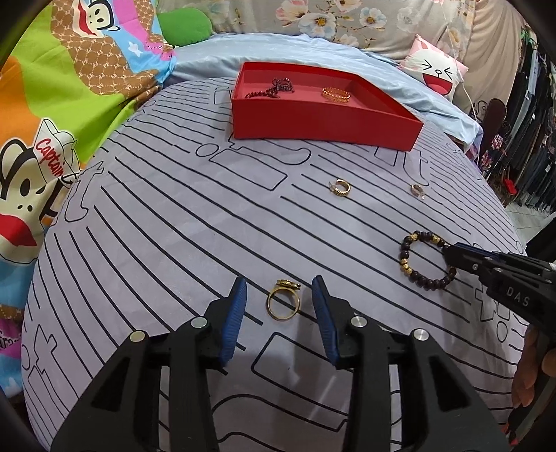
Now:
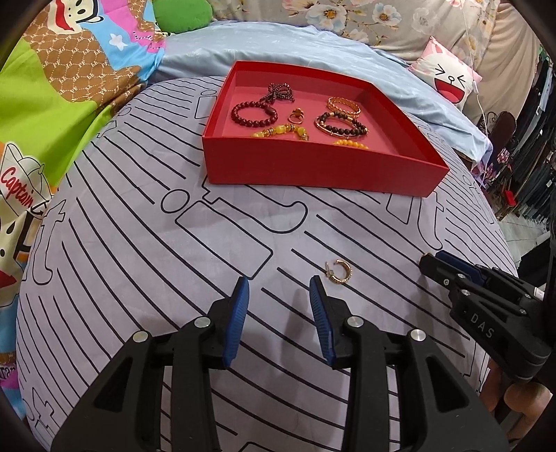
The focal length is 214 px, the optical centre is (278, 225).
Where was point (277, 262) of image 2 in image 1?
[291, 181]
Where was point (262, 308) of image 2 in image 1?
[282, 208]
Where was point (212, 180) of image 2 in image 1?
[236, 136]
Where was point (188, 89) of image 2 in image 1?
[204, 86]
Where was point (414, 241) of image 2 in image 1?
[401, 177]
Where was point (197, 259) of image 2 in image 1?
[228, 181]
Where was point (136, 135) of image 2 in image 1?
[166, 116]
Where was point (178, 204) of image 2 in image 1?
[210, 151]
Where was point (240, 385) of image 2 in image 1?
[266, 268]
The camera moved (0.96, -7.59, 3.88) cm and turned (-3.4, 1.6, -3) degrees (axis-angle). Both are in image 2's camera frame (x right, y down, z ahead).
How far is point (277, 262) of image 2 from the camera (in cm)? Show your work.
In image 1: (291, 181)
Lens distortion: small
With the camera's turn undone = (291, 181) rotated by (3.4, -1.6, 3) degrees = (288, 168)
Shift in y = 168 - 262 = -94 px
Pixels from centre = 168 - 225 = -57 px
Depth = (focal length * move down - pixels from centre * move ahead) / shift = (214 * (-7.59) - (-57) * 3.88) / (-94) = (-1624.26 - (-221.16)) / (-94) = -1403.1 / (-94) = 14.9 cm
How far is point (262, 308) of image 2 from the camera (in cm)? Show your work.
In image 1: (282, 208)
Lens distortion: small
With the camera's turn undone = (282, 208) rotated by (3.4, -1.6, 3) degrees = (277, 195)
Shift in y = 195 - 308 = -113 px
Pixels from centre = 195 - 225 = -30 px
Depth = (focal length * move down - pixels from centre * move ahead) / shift = (214 * (-7.59) - (-30) * 3.88) / (-113) = (-1624.26 - (-116.4)) / (-113) = -1507.86 / (-113) = 13.3 cm
